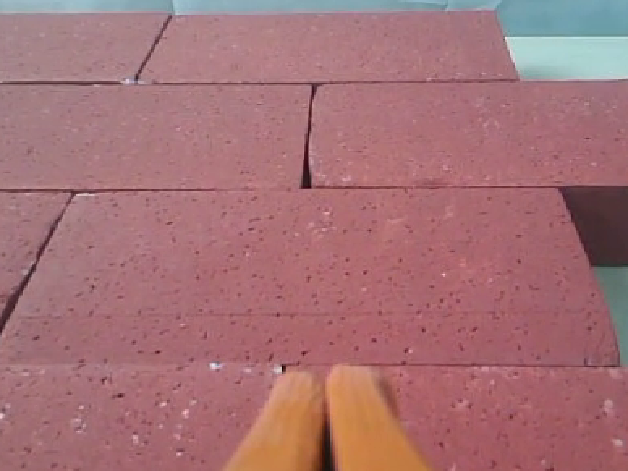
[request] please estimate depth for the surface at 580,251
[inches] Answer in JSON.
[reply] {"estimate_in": 13.5}
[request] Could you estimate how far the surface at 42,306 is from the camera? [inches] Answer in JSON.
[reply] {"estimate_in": 12.9}
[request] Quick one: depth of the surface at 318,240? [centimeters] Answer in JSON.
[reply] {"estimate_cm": 35.7}
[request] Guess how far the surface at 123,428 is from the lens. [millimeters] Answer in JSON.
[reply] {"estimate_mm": 273}
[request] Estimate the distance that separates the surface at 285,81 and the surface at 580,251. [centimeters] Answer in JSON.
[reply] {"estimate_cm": 22.2}
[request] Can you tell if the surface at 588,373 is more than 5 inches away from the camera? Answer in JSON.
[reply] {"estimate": true}
